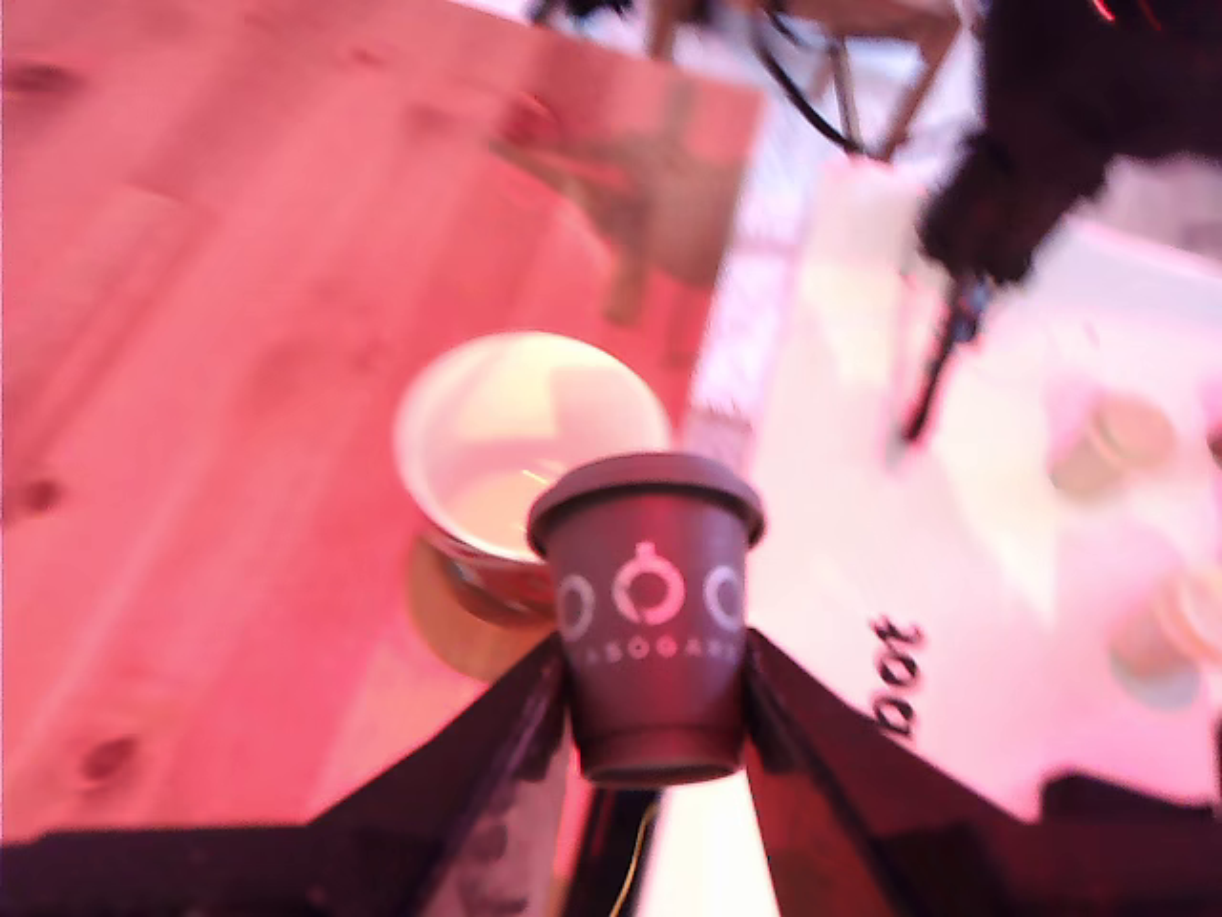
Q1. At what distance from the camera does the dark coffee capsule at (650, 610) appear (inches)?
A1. ~4.2 inches.

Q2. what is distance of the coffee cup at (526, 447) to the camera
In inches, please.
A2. ~12.4 inches.

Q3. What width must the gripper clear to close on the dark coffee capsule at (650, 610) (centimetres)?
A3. ~2.4 centimetres.

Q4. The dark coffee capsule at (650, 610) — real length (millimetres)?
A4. ~41 millimetres.

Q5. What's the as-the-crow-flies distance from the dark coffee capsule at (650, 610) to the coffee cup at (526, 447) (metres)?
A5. ~0.212 metres.

